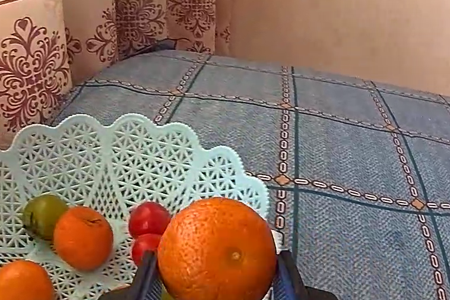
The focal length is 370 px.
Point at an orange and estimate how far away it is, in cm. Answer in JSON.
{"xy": [216, 256], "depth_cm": 10.4}
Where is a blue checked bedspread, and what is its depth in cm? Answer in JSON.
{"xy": [411, 202], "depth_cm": 29.5}
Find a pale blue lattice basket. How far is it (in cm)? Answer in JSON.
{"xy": [127, 163], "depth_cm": 27.2}
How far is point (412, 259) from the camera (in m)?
0.245
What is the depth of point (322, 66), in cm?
111.7
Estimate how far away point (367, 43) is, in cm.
103.4
